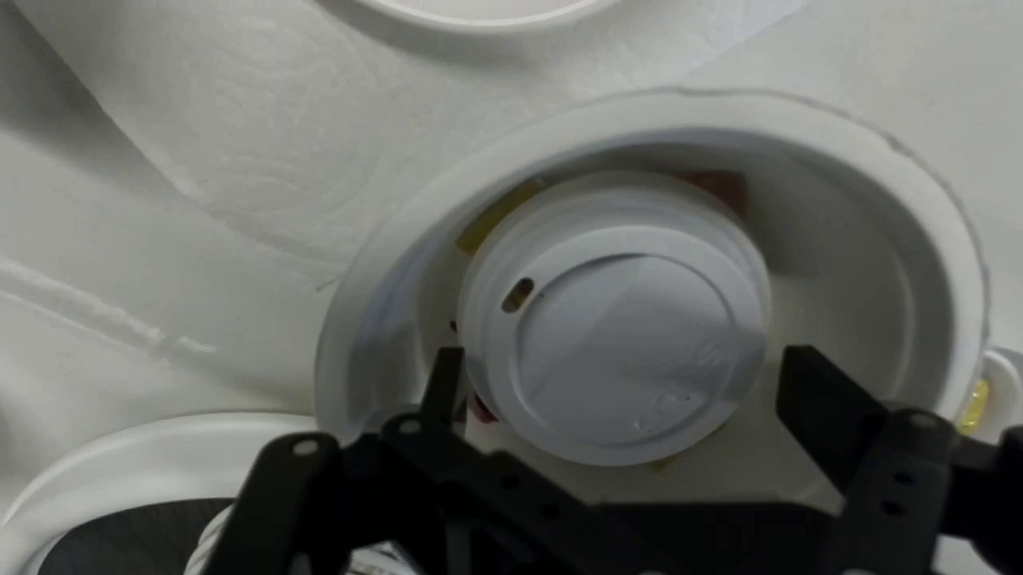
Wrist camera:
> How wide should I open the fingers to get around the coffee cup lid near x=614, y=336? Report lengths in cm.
8 cm.
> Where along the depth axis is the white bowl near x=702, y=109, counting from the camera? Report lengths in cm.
10 cm.
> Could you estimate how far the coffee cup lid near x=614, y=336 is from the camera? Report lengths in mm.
157 mm.
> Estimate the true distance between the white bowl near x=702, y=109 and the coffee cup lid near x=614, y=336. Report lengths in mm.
70 mm.
